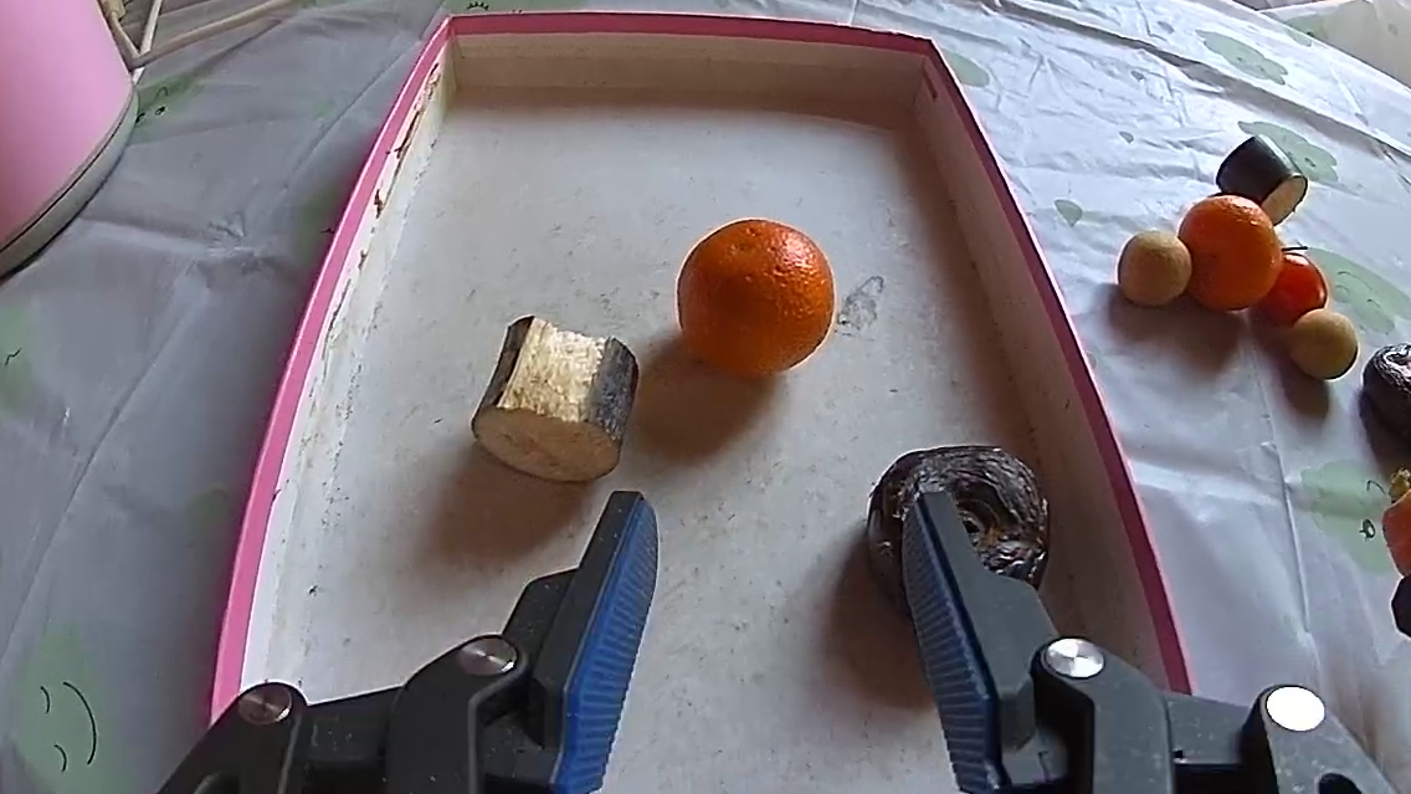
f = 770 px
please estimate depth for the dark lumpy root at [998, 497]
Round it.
0.16m.
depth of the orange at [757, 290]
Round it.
0.18m.
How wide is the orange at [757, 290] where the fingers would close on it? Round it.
0.04m.
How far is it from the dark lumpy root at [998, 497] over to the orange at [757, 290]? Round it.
0.07m.
